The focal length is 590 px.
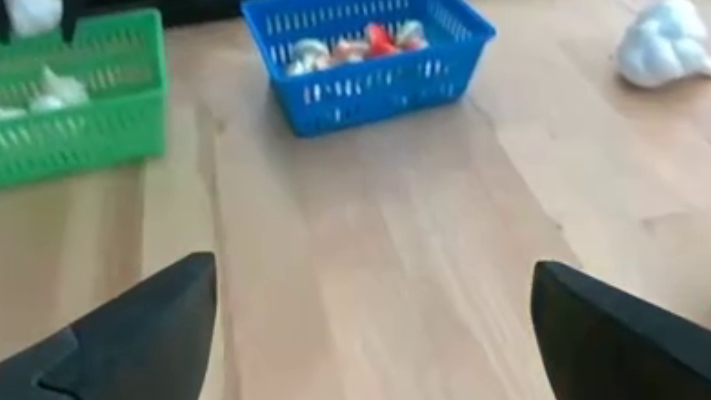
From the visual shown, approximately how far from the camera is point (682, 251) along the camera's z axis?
0.33m

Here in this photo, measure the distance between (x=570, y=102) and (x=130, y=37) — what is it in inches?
12.79

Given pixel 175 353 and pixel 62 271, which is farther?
pixel 62 271

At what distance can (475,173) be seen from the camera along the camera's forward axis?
376 mm

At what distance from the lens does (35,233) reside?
34.2 cm

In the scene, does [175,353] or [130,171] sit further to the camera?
[130,171]

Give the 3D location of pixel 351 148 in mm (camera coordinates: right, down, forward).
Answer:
(-3, -35, 395)

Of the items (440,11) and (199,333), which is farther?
(440,11)

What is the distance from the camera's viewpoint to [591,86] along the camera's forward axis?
17.43 inches

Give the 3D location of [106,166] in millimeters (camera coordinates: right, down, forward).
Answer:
(-167, -23, 384)

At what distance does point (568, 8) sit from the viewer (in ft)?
1.74

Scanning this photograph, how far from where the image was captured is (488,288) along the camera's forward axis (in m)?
0.31

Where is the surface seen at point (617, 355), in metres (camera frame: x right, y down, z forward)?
(0.036, 0.021, 0.084)

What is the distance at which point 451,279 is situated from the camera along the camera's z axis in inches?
12.54

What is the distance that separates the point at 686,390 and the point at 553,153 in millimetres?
334

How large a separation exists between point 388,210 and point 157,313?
0.919 feet

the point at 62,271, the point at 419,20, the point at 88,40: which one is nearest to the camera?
the point at 62,271

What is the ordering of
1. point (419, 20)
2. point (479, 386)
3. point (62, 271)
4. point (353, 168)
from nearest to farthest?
point (479, 386)
point (62, 271)
point (353, 168)
point (419, 20)

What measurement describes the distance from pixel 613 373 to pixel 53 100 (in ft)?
1.35

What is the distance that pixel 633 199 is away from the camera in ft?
1.18

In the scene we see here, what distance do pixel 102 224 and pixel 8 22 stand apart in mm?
125

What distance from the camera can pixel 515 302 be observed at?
0.31 metres

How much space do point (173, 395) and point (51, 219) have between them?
312 mm
